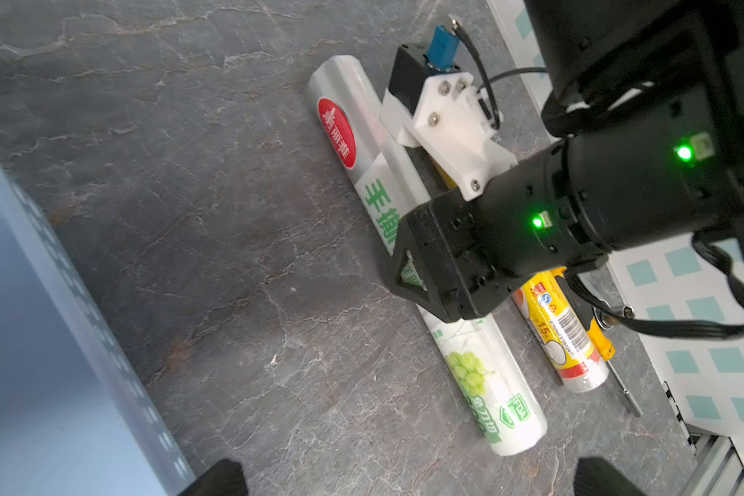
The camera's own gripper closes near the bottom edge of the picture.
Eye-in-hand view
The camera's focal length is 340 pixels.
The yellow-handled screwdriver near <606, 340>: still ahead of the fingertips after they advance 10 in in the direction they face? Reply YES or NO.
NO
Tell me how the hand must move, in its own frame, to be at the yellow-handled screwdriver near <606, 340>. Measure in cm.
Go 19.9 cm to the right, 10.8 cm down and 21.7 cm forward.
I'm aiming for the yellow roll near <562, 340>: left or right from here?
Right, as far as I can tell.
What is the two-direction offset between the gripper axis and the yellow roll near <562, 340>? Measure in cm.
Aligning the claw with the yellow roll near <562, 340> in the end effector's frame takes 13.9 cm to the right and 8.7 cm down.
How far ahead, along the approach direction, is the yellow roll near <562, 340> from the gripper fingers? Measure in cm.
Approx. 18.7 cm.
